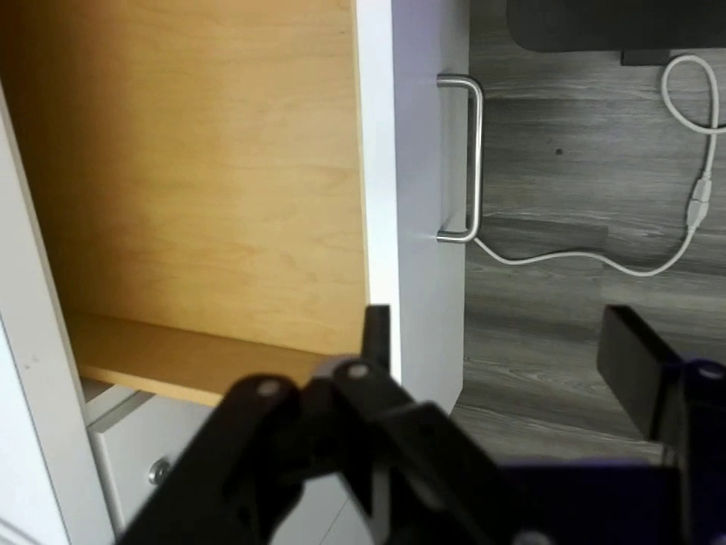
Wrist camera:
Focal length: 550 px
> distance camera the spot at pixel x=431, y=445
It's 9.0 centimetres away.
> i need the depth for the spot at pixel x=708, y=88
88.9 centimetres.
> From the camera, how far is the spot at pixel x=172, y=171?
The spot at pixel x=172, y=171 sits about 48.6 centimetres away.
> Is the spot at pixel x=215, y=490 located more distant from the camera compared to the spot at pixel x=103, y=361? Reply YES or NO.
NO
